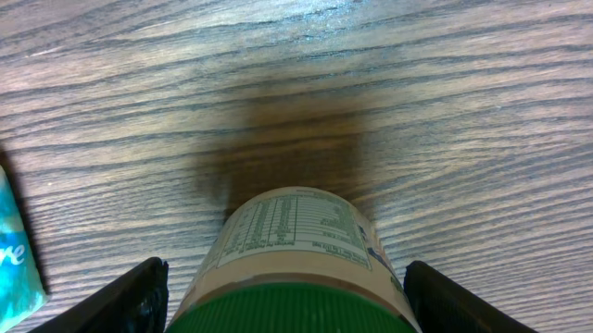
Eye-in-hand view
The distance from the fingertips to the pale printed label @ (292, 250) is 2.6 cm.
